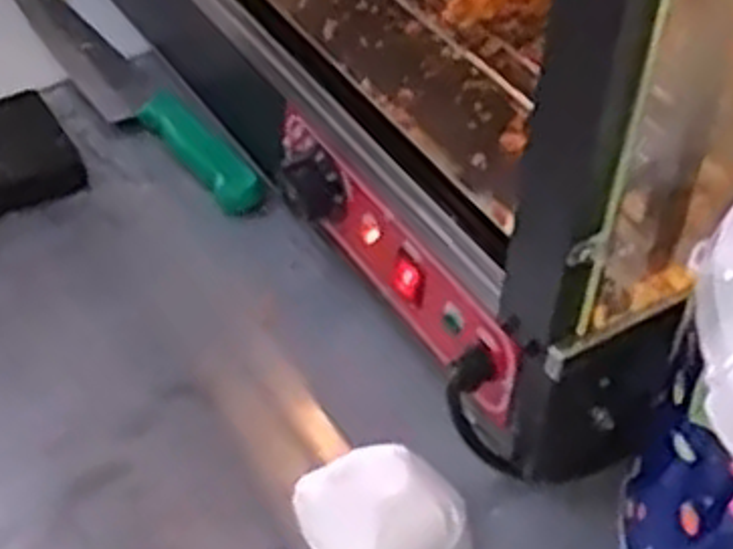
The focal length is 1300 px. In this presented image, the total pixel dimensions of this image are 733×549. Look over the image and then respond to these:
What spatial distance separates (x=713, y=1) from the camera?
583 mm

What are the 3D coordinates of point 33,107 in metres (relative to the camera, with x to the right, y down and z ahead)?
(-0.243, -0.122, 0.926)

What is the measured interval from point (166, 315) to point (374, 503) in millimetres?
232

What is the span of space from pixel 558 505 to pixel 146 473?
231 millimetres

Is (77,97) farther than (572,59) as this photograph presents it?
Yes

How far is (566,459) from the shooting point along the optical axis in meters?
0.730

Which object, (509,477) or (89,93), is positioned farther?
(89,93)

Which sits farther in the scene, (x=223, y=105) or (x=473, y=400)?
(x=223, y=105)

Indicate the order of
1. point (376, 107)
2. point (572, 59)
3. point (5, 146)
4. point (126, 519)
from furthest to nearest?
point (5, 146) → point (376, 107) → point (126, 519) → point (572, 59)

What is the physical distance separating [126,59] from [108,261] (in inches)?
8.44

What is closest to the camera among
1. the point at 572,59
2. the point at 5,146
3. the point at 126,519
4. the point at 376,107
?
the point at 572,59

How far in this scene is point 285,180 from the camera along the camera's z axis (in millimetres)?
811

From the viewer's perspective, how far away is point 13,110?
0.917 metres

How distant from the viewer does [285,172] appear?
0.811 m

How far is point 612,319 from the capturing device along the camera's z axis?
669mm

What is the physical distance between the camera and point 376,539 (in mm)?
657

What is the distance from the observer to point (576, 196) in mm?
596

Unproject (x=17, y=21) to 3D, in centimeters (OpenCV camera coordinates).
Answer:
(-28.4, -20.6, 102.7)

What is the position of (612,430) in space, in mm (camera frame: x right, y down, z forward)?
(134, 86, 735)

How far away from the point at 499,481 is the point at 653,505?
114 mm

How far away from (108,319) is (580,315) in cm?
33.1

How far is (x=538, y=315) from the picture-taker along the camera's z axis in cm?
64.5

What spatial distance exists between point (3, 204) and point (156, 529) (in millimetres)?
280
